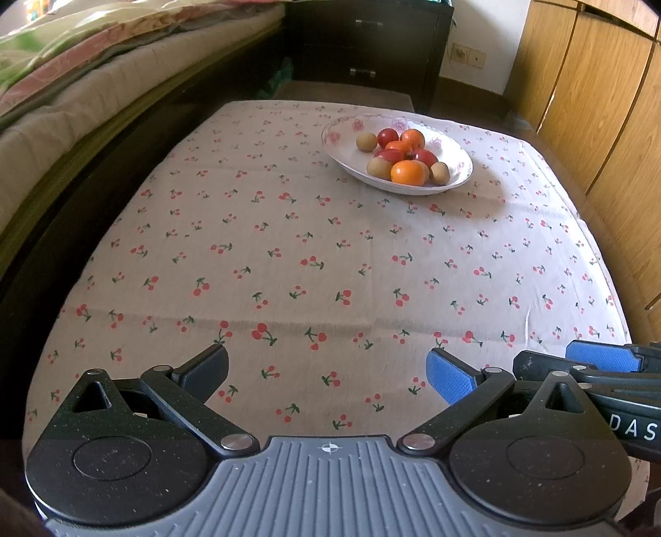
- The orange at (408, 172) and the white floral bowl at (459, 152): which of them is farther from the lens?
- the white floral bowl
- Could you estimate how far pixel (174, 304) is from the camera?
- 0.220 m
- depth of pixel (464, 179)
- 0.301 m
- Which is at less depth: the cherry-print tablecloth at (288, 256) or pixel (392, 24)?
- the cherry-print tablecloth at (288, 256)
